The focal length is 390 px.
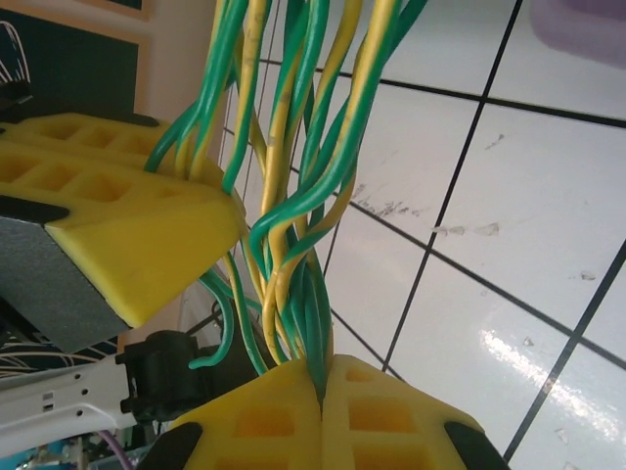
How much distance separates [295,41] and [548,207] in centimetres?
18.6

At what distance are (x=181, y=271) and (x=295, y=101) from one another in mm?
51

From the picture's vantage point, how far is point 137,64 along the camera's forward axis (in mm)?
548

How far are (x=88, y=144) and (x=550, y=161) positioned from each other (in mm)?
209

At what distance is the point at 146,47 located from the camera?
545 mm

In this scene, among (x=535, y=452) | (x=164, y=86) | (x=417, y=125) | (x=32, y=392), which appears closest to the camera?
(x=535, y=452)

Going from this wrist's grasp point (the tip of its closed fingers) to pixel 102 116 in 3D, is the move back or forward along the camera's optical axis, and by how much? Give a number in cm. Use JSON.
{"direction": "forward", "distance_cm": 1.9}

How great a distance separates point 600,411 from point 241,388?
0.631ft

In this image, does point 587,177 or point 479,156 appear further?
point 479,156

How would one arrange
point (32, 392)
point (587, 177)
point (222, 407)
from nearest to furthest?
point (222, 407) → point (587, 177) → point (32, 392)

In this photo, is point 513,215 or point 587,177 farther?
point 513,215

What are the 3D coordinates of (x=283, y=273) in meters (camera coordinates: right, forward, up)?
(-0.006, 0.084, -0.007)

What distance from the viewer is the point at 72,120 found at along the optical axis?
108mm

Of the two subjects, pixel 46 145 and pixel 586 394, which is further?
pixel 586 394

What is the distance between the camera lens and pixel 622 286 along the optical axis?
0.574ft

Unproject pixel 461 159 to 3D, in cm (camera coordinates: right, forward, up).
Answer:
(9.4, 24.4, 5.1)

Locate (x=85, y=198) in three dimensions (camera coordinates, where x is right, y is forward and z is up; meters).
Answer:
(-0.053, 0.089, 0.009)

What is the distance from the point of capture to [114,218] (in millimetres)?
83

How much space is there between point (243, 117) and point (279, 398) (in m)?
0.06

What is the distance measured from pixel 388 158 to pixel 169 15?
1.437 feet

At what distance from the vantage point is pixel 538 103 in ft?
0.67

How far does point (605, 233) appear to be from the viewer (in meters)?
0.18

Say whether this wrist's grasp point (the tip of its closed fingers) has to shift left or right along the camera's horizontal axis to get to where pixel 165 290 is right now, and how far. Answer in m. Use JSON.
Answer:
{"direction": "left", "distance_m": 0.039}

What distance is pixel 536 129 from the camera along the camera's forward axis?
20.5 centimetres

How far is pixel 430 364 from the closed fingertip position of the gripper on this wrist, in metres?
0.20

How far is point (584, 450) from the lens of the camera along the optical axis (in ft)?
0.62

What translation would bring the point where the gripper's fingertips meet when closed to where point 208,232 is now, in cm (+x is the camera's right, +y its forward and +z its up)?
(-2.8, 0.3, 3.6)
